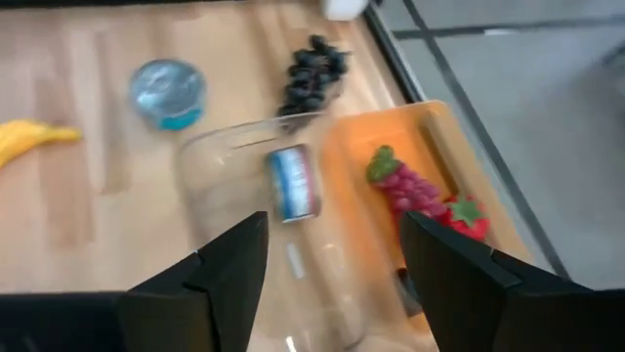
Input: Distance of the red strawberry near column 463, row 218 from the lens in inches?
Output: about 15.0 inches
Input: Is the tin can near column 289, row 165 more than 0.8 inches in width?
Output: yes
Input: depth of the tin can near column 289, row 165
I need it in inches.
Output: about 12.7 inches
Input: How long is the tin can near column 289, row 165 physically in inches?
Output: about 3.0 inches
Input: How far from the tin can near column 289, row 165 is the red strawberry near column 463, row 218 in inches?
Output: about 8.8 inches
